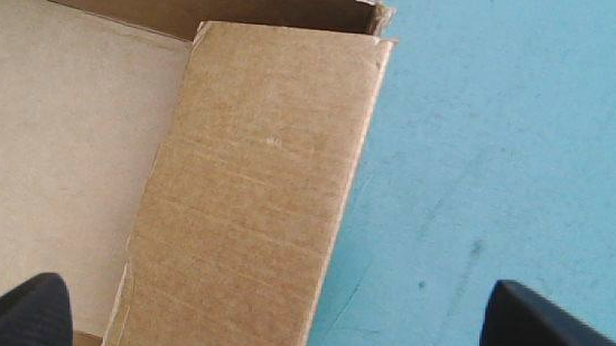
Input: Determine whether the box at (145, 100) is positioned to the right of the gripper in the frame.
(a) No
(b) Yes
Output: a
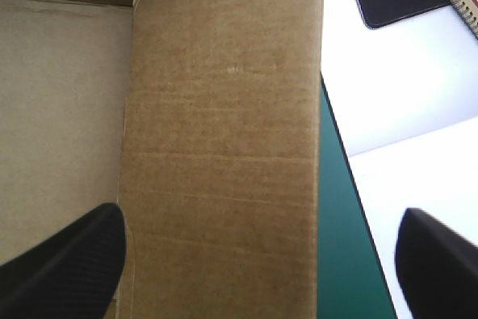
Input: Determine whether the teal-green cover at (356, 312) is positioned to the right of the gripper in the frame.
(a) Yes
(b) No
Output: a
